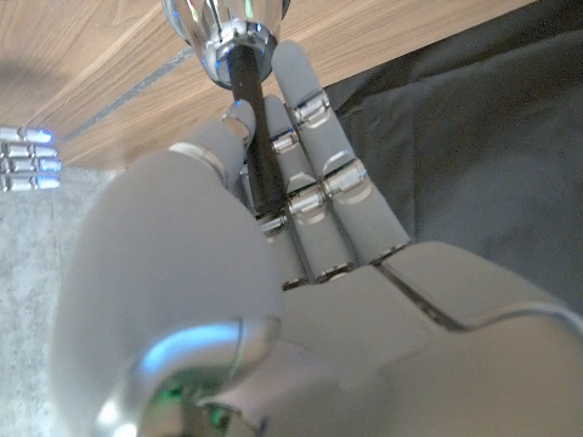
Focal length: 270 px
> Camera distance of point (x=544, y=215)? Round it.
0.44 meters.
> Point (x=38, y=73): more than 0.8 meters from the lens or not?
No.
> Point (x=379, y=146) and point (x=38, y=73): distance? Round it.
0.58 meters.
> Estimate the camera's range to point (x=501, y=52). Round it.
0.47 meters.
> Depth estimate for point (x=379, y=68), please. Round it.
0.54 meters.
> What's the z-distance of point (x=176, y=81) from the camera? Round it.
0.46 meters.
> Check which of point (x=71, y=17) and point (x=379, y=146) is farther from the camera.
Point (x=379, y=146).
